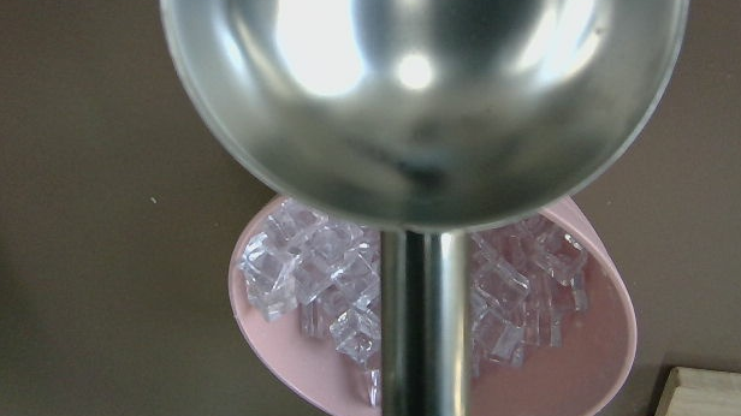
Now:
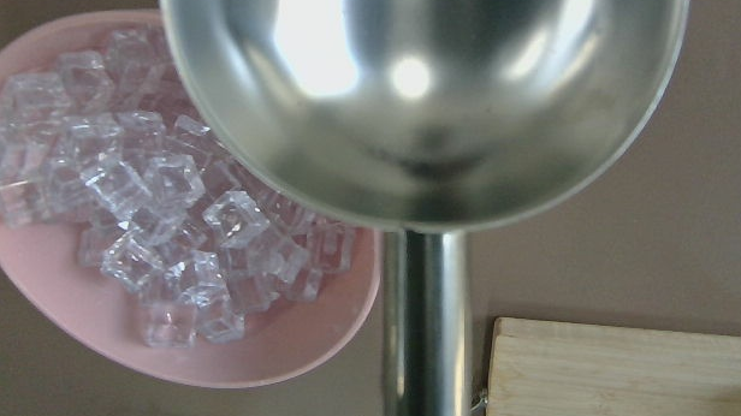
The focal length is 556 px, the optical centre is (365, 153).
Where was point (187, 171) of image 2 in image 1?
hidden
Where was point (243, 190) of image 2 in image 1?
hidden
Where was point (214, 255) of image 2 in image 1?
hidden
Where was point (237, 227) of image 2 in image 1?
hidden
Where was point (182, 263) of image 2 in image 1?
hidden
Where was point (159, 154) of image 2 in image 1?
hidden
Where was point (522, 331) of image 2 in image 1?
[701, 382]
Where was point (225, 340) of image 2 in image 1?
hidden
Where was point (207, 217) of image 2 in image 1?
hidden
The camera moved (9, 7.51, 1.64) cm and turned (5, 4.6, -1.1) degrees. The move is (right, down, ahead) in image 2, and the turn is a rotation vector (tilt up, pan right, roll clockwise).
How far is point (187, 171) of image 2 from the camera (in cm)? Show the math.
In image 1: hidden, so can't triangulate
Depth ≈ 27.8 cm
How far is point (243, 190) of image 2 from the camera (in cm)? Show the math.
In image 1: hidden, so can't triangulate
Depth ≈ 28.6 cm
